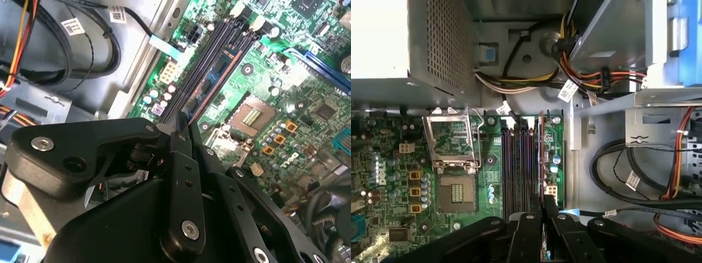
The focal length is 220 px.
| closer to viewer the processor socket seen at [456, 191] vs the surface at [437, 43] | The surface at [437, 43] |
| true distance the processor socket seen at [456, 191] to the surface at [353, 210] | 10.8 cm |
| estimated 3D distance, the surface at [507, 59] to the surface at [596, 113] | 13.2 cm |
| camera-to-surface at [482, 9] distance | 22.4 cm |
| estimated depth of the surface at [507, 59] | 24.6 cm |
